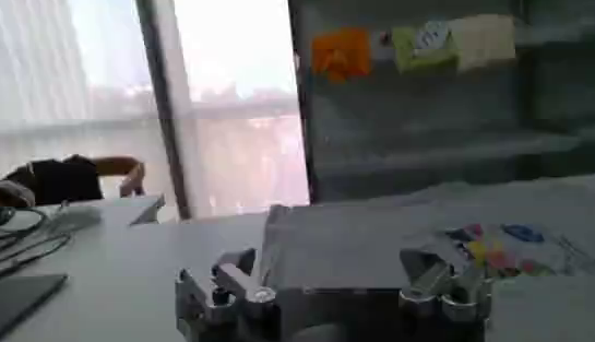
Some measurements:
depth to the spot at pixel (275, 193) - 187 cm
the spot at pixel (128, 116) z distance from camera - 187 cm
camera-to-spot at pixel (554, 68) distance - 128 cm
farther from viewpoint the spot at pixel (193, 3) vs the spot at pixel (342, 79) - The spot at pixel (193, 3)
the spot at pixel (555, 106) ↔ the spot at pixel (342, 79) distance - 83 cm
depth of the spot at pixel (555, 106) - 130 cm
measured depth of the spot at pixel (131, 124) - 188 cm
